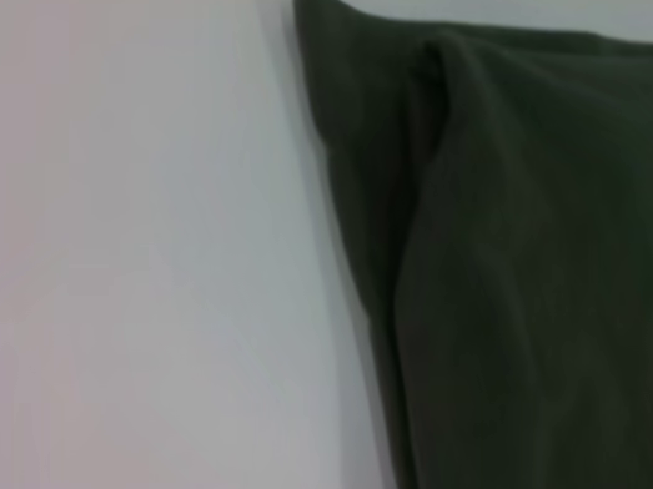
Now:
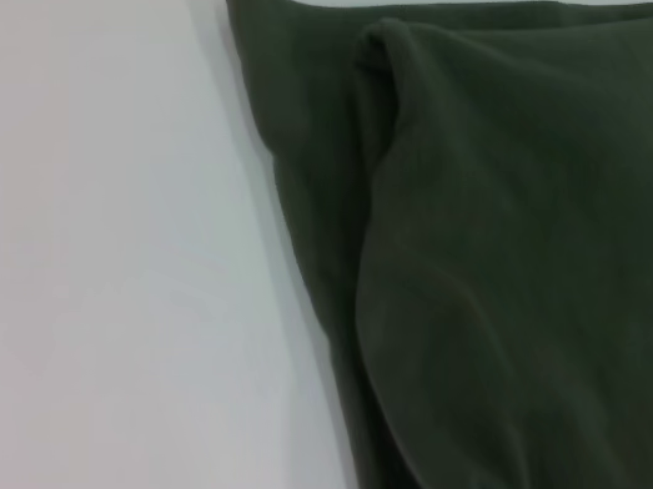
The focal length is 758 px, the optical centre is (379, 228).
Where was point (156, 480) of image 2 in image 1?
[209, 433]
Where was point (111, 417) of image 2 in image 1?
[171, 371]
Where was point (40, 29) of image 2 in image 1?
[123, 12]
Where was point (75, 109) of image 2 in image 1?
[151, 87]
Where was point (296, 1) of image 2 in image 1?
[355, 10]
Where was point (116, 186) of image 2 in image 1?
[185, 162]
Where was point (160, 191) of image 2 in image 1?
[224, 170]
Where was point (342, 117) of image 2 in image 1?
[394, 119]
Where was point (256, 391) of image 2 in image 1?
[302, 361]
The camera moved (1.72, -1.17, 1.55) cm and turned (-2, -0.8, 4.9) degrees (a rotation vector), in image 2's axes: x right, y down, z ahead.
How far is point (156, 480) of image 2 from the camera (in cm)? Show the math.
Same point in image 1: (209, 433)
Lens distortion: small
Corrected for the turn = (209, 433) rotated by (2, 0.8, -4.9) degrees = (238, 417)
Parallax in x = 238 − 156 = 82 px
Pixels from centre = 238 − 379 = -141 px
Depth = (focal length × move right − pixels from centre × move ahead) / parallax = (758 × 1.72 − (-141) × 1.55) / 82 = (1303.76 − (-218.55)) / 82 = 1522.31 / 82 = 18.6 cm
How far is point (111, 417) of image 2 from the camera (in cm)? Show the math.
Same point in image 1: (171, 371)
Lens distortion: small
Corrected for the turn = (171, 371) rotated by (2, 0.8, -4.9) degrees = (195, 360)
Parallax in x = 195 − 111 = 84 px
Pixels from centre = 195 − 379 = -184 px
Depth = (focal length × move right − pixels from centre × move ahead) / parallax = (758 × 1.72 − (-184) × 1.55) / 84 = (1303.76 − (-285.2)) / 84 = 1588.96 / 84 = 18.9 cm
